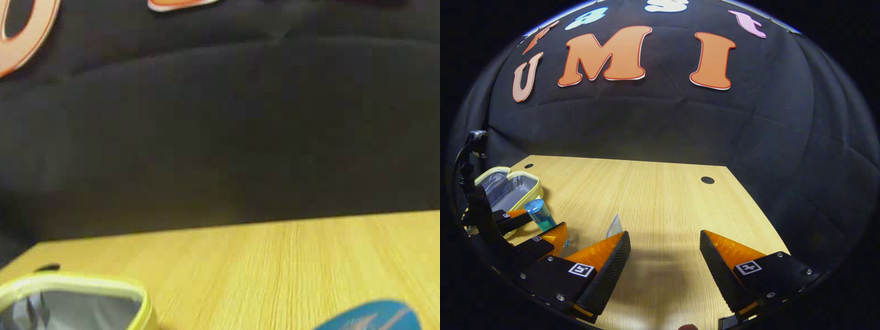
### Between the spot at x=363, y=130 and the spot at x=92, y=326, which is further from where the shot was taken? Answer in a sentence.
Of the spot at x=92, y=326 and the spot at x=363, y=130, the one farther from the camera is the spot at x=363, y=130.

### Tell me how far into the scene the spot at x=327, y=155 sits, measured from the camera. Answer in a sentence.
The spot at x=327, y=155 lies at roughly 20.3 inches from the camera.

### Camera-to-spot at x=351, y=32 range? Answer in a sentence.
By my estimate, the spot at x=351, y=32 is 18.4 inches from the camera.

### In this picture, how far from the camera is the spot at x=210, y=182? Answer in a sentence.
The z-distance from the camera to the spot at x=210, y=182 is 22.1 inches.

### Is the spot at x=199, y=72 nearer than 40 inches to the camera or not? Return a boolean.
true

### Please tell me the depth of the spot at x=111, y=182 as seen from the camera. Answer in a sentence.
The distance between the lens and the spot at x=111, y=182 is 22.9 inches.

